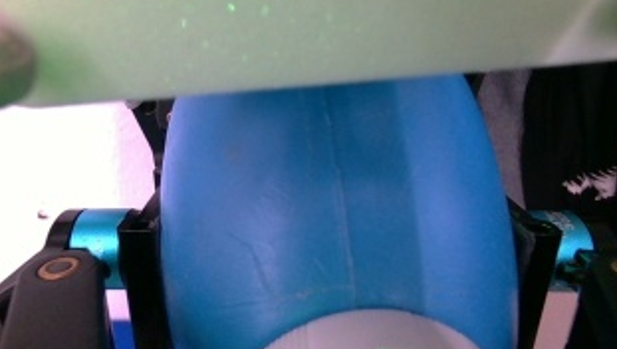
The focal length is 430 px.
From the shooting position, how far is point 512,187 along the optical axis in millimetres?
387

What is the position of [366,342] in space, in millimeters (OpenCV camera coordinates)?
(7, 22, 56)

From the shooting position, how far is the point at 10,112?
243 millimetres

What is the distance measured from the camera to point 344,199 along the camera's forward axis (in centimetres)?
6.5

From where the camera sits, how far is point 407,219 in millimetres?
66

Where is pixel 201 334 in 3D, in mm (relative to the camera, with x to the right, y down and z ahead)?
(-17, 25, 66)

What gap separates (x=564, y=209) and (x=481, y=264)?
365 millimetres

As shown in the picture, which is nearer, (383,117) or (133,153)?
(383,117)

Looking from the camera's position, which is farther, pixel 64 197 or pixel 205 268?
pixel 64 197

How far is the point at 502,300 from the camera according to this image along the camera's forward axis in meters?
0.07

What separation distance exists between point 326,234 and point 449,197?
0.02m

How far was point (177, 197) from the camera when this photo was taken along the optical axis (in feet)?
0.23

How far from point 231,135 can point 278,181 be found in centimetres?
1.1

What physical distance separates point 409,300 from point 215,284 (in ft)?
0.10

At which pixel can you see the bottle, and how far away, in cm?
[338, 229], 6.4 cm

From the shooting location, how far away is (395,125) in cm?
6.9

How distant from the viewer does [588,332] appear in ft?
0.25

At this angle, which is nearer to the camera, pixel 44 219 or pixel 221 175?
pixel 221 175
